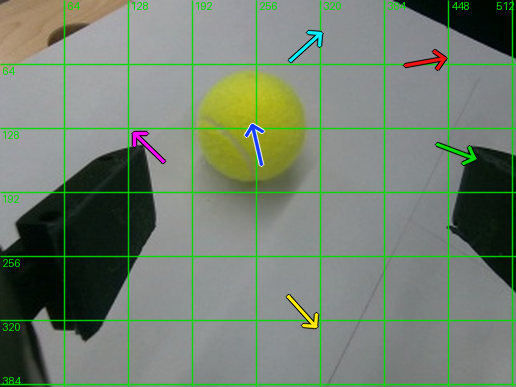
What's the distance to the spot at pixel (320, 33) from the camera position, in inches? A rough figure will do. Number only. 13
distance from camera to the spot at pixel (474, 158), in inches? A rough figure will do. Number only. 3
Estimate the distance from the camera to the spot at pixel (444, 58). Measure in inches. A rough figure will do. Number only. 13
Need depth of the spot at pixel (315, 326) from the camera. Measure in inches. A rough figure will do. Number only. 8
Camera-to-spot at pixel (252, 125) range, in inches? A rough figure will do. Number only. 7
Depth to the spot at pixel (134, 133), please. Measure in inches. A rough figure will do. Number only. 10
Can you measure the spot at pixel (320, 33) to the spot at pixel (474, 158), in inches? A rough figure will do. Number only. 11
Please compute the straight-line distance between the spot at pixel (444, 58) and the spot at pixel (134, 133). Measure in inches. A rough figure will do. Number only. 12
